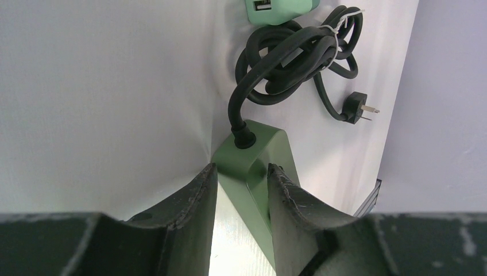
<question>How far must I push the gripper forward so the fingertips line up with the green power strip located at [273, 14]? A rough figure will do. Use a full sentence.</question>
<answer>Counting only the direction the gripper points, the green power strip located at [273, 14] is ahead of the jaw tips by 6 centimetres.</answer>
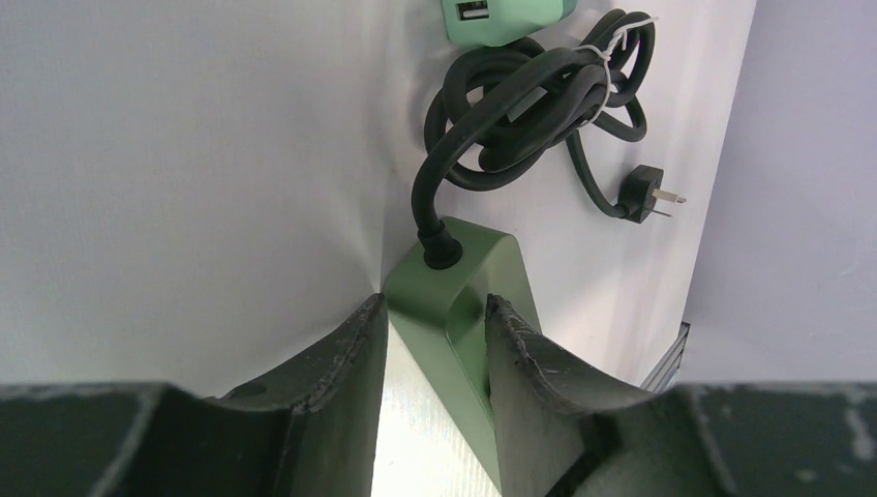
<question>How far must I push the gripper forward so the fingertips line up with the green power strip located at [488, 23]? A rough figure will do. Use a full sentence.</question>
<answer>Counting only the direction the gripper points, the green power strip located at [488, 23] is ahead of the jaw tips by 6 centimetres.</answer>
